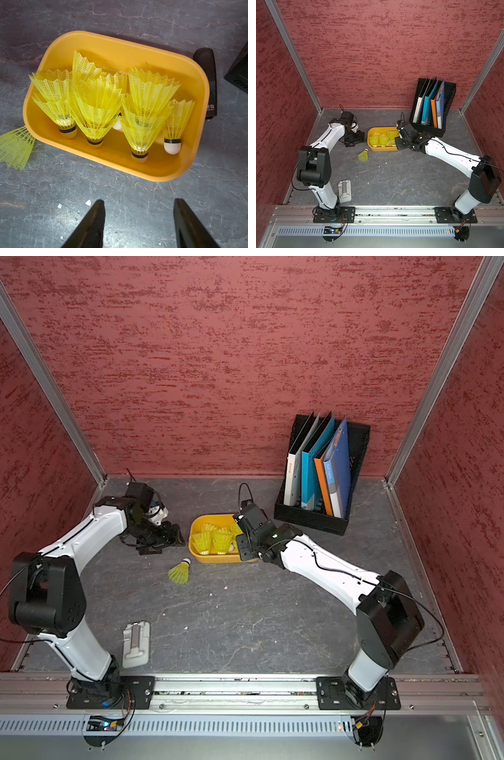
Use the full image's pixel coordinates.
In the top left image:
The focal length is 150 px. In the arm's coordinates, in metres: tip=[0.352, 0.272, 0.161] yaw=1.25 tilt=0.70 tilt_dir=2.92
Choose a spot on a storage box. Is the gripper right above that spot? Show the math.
Storage box: pixel (125, 53)
Spot straight below the gripper: (147, 180)
Offset right in the picture ≈ -0.032 m
Offset up in the picture ≈ 0.183 m
Picture right, in the arm's axes = (cos(yaw), sin(yaw)) = (cos(1.25), sin(1.25)) = (0.315, 0.949)
Picture up, in the arm's axes = (-sin(yaw), cos(yaw)) = (-0.949, 0.315)
Move = offset right × picture right + offset up × picture up = -0.032 × (0.315, 0.949) + 0.183 × (-0.949, 0.315) = (-0.184, 0.027) m
Goal = tip + move = (0.352, 0.272) + (-0.184, 0.027) = (0.168, 0.299) m
Distance to move = √((-0.184)² + 0.027²) = 0.186 m
Lined up (within 0.02 m)? 0.186 ≥ 0.02, so no
